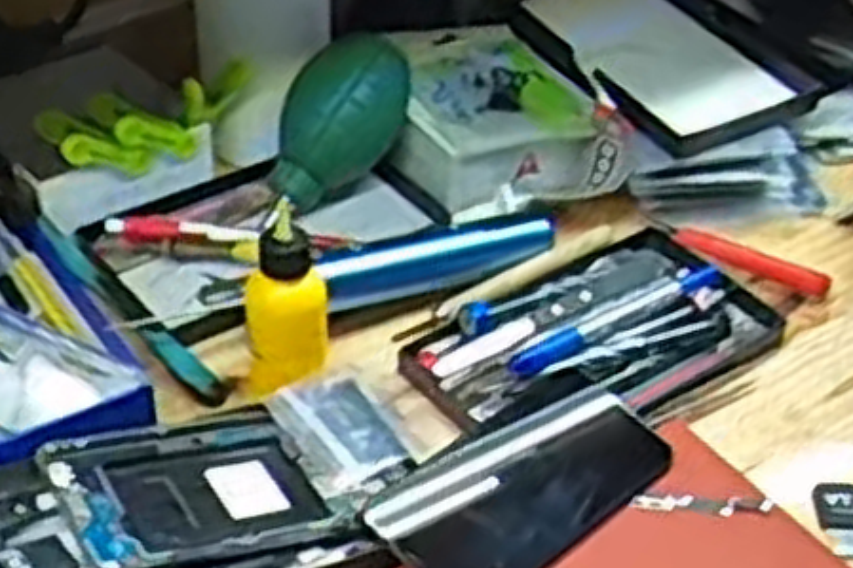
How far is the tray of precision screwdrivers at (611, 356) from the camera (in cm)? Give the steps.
Edge pixels: (447, 416), (734, 279)
True size ~ 15.5 cm
Apparent size = sqrt((734 - 447)**2 + (416 - 279)**2) = 318 px
Focal length ~ 1380 px
Depth = focal length * true size / apparent size = 1380 * 15.5 / 318 = 67.3 cm
